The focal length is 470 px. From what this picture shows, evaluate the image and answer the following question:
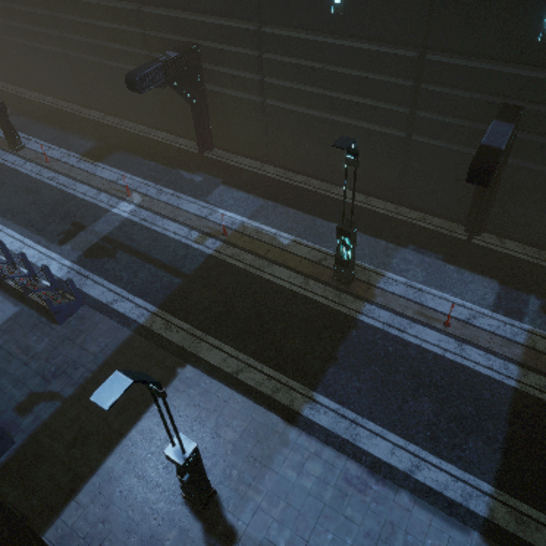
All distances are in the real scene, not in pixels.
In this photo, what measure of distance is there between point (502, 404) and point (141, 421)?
30.5 ft

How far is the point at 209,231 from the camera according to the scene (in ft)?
57.6

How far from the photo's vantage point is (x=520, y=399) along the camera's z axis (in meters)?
12.6

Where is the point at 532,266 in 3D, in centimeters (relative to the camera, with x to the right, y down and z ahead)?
(855, -29, 1566)

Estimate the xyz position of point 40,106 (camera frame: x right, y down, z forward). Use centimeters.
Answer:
(-1311, -944, 2544)

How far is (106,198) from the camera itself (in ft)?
63.1

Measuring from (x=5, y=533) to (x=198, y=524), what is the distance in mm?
4674

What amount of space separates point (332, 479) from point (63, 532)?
6071mm

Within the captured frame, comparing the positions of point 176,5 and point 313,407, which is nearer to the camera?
point 313,407

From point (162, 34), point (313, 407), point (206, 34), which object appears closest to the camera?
point (313, 407)

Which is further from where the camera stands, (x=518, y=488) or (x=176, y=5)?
(x=176, y=5)

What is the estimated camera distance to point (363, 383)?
13073 mm

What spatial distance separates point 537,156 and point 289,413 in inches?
414

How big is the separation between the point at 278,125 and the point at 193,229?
561 centimetres

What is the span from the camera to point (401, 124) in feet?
51.3

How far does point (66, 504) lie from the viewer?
11.4 meters

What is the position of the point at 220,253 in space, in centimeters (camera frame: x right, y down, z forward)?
(-186, -78, 1673)

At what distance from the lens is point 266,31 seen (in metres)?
16.0

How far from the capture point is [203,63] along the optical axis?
1867 cm

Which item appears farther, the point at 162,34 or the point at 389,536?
the point at 162,34

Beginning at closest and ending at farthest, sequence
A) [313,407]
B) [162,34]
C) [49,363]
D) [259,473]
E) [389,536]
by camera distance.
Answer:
[389,536] < [259,473] < [313,407] < [49,363] < [162,34]

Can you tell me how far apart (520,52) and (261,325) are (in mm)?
10732

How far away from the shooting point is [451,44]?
1332 cm
